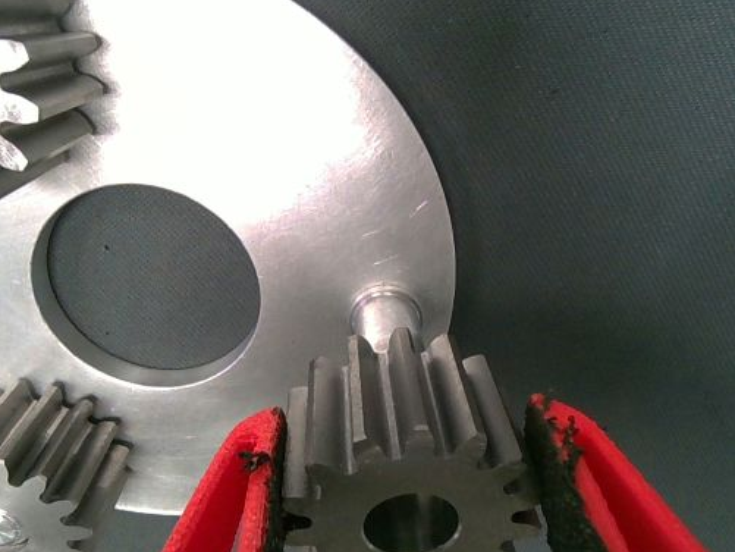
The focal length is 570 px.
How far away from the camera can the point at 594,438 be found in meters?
0.078

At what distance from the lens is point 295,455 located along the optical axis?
8.6 cm

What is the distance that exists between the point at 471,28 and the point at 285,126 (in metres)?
0.041

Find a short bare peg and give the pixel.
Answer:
(385, 313)

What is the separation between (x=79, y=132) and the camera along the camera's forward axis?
100mm

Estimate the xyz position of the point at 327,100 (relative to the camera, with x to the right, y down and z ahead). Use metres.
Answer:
(-0.008, -0.034, 0.107)

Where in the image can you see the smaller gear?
(405, 504)

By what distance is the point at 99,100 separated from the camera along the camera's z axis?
0.105m

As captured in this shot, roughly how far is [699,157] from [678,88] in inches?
0.66

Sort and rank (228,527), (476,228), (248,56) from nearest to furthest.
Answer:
(228,527)
(248,56)
(476,228)

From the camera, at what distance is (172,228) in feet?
0.405

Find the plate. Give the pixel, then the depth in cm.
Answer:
(276, 100), 10.7 cm

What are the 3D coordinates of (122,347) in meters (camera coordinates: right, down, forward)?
(-0.060, 0.018, 0.138)

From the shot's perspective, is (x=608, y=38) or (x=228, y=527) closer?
(x=228, y=527)

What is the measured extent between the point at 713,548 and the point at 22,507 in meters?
0.197

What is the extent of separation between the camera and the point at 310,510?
0.083m

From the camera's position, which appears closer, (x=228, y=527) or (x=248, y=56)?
(x=228, y=527)

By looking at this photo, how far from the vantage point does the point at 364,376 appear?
89mm

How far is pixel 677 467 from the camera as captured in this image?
0.164 m

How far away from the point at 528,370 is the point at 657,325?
0.034 m
